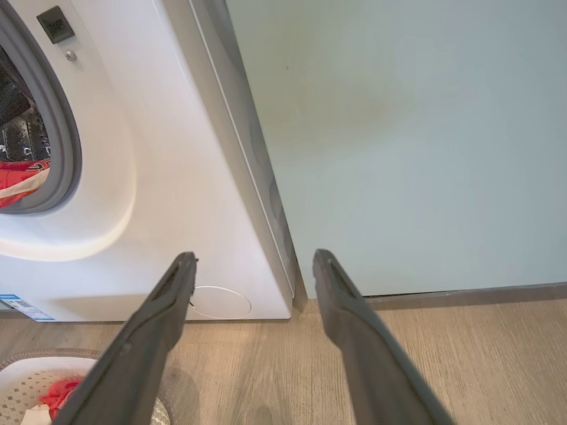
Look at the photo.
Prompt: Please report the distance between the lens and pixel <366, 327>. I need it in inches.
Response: 2.8

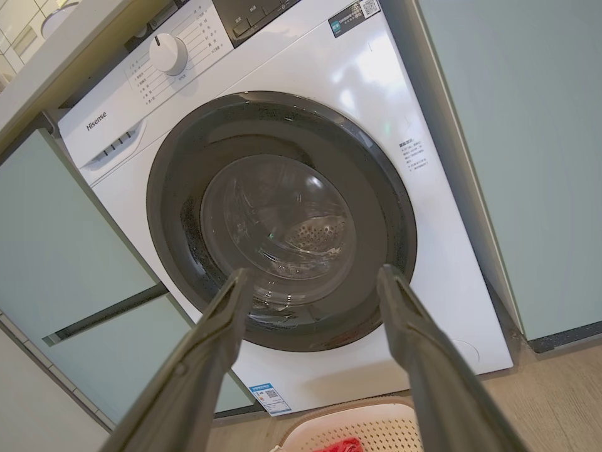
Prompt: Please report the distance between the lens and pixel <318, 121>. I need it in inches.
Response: 17.1

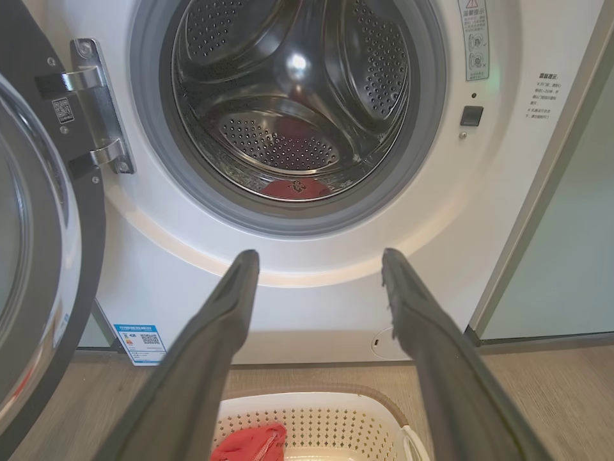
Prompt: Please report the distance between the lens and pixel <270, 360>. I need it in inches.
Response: 23.3

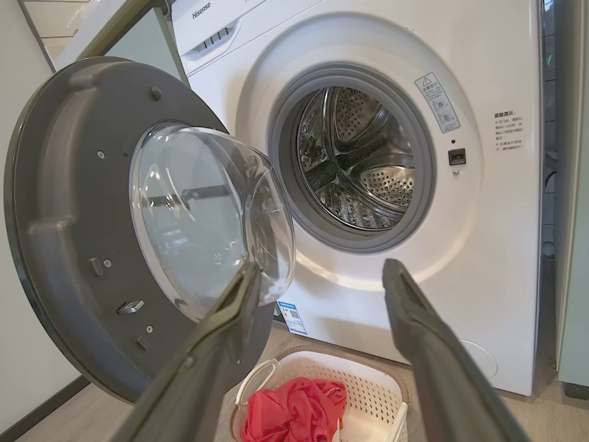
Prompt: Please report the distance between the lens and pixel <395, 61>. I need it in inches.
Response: 15.7

